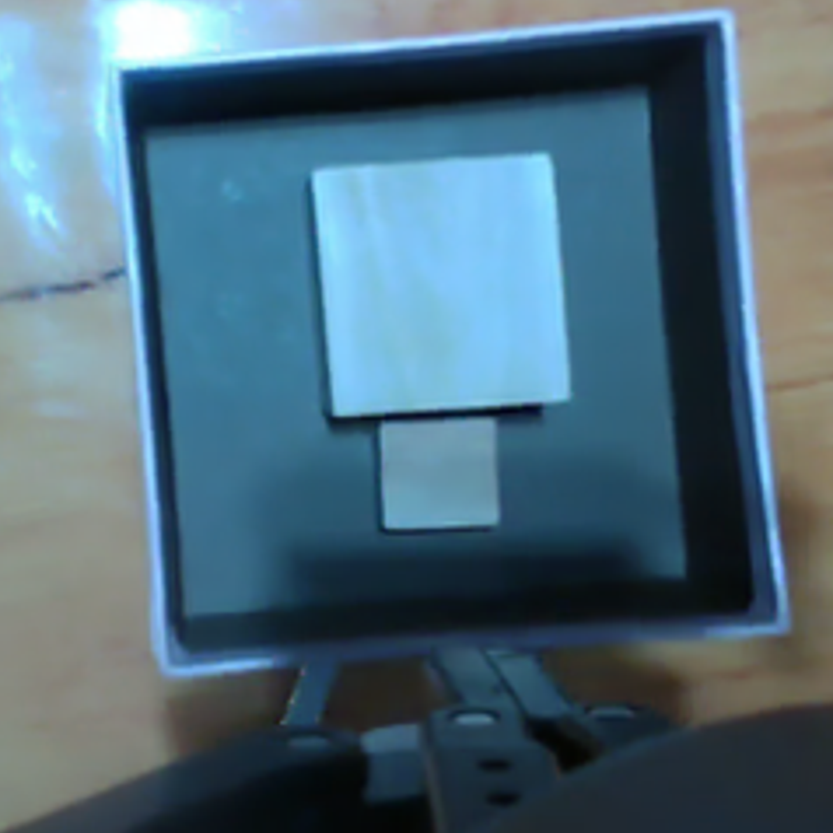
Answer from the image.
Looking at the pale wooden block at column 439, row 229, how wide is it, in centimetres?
It measures about 5.7 centimetres.
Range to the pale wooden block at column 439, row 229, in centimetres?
Roughly 37.8 centimetres from the viewpoint.
